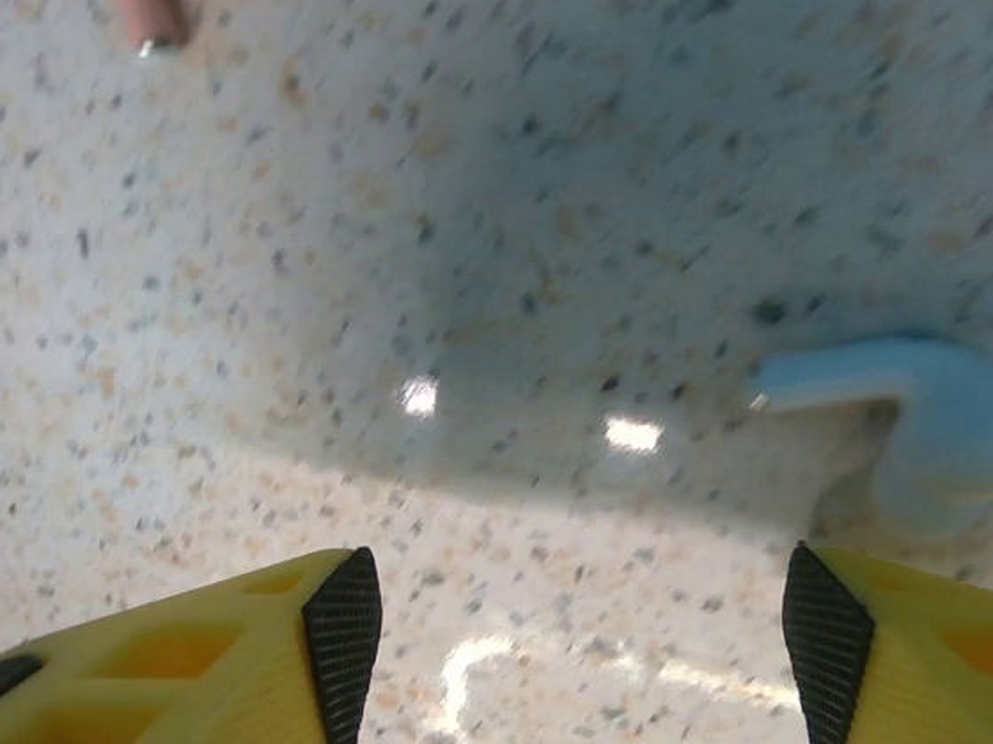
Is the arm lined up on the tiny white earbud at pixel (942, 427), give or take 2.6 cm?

No.

